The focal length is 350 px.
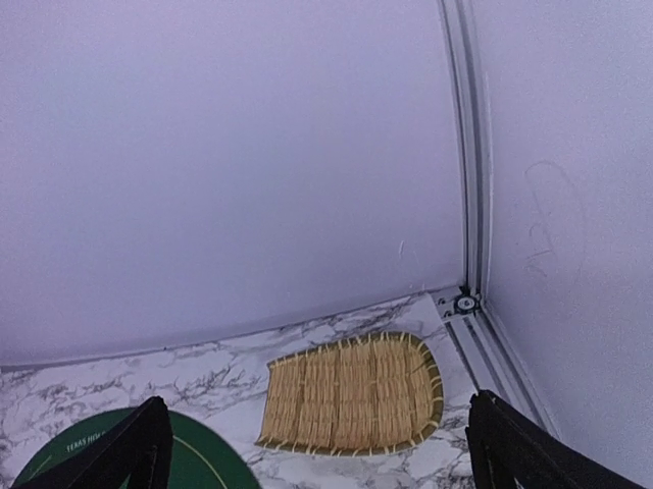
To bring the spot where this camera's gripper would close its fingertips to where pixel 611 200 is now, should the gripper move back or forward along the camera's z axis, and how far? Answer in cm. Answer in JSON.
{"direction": "forward", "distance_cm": 9.7}

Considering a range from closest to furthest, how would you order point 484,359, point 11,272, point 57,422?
point 484,359 < point 57,422 < point 11,272

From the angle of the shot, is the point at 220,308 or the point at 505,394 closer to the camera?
the point at 505,394

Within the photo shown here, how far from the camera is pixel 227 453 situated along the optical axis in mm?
363

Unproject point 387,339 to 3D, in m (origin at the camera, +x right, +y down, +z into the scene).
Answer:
(0.086, 0.123, 0.425)

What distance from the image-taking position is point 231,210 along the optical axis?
1.453 ft

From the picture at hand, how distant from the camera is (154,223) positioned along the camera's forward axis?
446 mm

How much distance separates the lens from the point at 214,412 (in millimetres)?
426

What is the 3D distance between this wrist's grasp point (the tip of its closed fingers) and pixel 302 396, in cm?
33.4

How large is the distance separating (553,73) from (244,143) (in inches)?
12.99

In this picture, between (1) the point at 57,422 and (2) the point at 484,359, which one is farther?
(1) the point at 57,422

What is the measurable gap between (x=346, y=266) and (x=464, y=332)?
193 mm

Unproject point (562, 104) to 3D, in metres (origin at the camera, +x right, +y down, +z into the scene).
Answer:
(0.192, -0.108, 0.215)

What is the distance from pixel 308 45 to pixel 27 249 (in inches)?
21.40

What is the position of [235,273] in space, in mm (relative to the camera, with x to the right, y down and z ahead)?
(-120, 46, 495)

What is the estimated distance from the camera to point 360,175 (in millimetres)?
427

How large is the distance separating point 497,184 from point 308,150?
0.230m

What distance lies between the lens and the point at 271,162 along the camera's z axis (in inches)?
16.22

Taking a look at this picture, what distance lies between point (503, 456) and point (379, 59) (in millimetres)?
382

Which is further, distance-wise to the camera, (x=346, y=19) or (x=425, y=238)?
(x=425, y=238)

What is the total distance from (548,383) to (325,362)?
281 mm

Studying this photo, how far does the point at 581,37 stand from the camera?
0.165m

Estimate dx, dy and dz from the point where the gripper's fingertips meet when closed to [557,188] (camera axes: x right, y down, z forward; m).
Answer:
(0.210, -0.099, 0.166)

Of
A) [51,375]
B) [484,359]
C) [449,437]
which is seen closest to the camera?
[449,437]

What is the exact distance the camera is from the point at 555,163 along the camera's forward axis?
25.2 cm

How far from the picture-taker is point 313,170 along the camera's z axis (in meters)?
0.420

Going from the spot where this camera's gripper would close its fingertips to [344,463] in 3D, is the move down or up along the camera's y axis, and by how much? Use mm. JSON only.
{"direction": "down", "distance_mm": 189}
